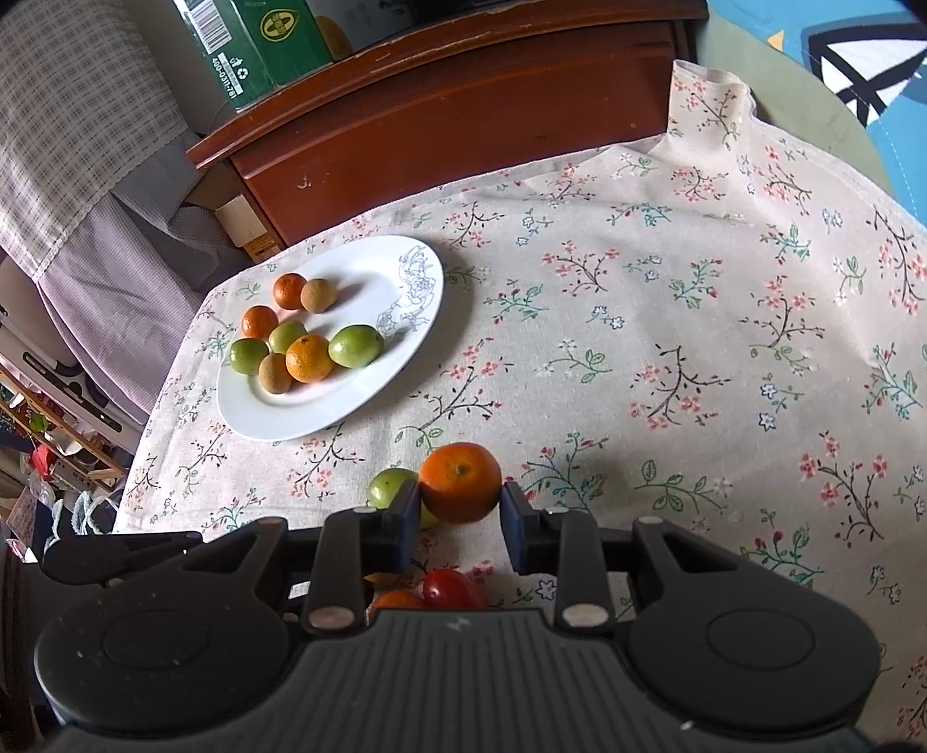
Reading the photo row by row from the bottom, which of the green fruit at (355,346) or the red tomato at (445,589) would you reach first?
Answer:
The red tomato.
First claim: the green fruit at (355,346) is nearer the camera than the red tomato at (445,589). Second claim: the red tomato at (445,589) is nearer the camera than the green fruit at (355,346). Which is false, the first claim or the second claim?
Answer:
The first claim.
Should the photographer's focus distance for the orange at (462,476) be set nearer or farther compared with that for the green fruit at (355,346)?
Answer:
Nearer.
